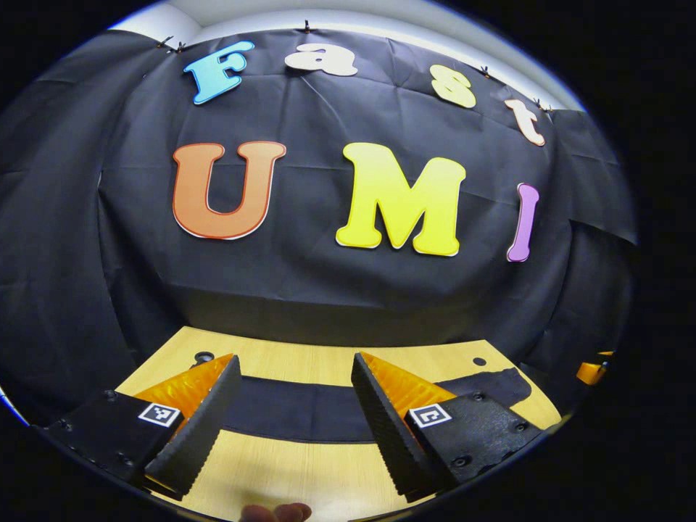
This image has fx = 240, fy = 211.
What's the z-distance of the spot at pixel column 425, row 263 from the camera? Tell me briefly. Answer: Its depth is about 59.1 cm.
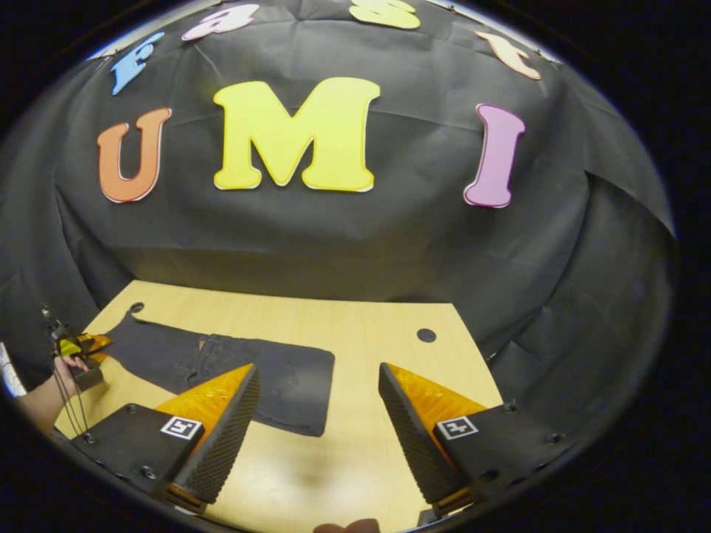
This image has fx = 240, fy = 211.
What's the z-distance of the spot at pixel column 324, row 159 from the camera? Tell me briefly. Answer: Its depth is about 42.1 cm.
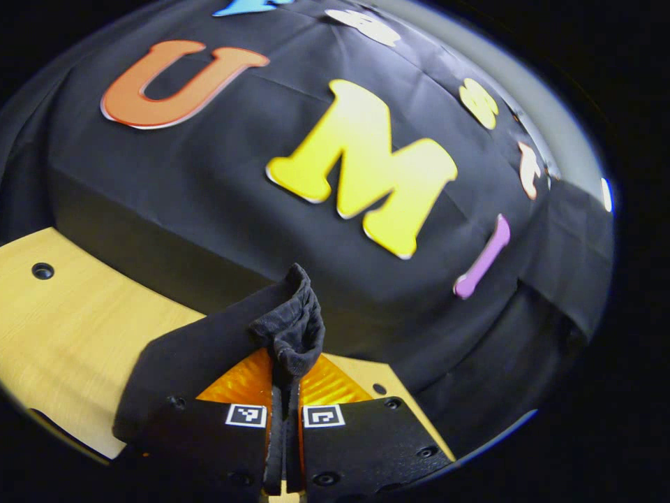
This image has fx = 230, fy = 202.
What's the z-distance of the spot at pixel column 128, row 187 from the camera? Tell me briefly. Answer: Its depth is about 24.3 cm.
